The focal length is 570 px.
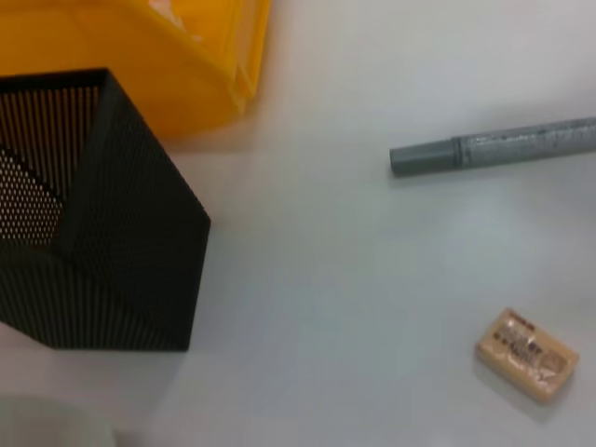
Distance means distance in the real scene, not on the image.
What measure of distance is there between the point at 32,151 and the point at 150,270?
7.7cm

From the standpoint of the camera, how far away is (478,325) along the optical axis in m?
0.239

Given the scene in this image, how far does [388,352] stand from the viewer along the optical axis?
0.792ft

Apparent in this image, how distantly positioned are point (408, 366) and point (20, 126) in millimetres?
187

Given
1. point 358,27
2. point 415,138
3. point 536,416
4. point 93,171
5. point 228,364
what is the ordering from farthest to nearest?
point 358,27, point 415,138, point 228,364, point 536,416, point 93,171

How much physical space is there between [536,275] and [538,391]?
0.053 m

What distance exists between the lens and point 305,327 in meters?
0.254

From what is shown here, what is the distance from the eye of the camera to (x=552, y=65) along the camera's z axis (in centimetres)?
30.0

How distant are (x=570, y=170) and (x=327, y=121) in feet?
0.404

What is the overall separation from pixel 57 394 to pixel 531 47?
0.974ft

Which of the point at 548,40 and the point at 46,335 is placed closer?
the point at 46,335

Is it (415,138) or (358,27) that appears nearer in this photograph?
(415,138)

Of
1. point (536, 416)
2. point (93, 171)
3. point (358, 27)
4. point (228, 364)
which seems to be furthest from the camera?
point (358, 27)

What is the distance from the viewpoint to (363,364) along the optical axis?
0.241 metres

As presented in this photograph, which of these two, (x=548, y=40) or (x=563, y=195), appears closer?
(x=563, y=195)

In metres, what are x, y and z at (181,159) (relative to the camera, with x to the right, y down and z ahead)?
(-0.062, -0.037, 0.318)

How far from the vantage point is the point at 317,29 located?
1.145ft

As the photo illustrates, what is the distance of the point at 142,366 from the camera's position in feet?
0.856

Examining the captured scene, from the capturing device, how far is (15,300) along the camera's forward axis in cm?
21.4

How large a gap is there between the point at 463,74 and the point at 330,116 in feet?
0.245

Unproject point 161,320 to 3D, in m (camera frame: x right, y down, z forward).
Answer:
(-0.054, 0.039, 0.236)

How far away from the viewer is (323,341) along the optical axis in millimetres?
250

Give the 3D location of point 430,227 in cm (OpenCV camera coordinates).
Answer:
(6.5, 0.1, 26.6)
